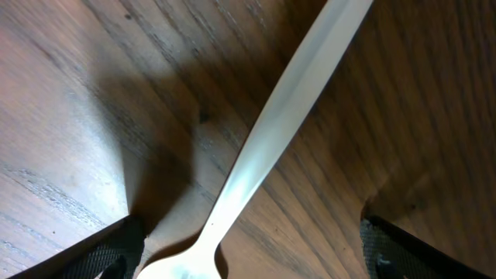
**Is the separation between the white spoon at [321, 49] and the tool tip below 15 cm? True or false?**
True.

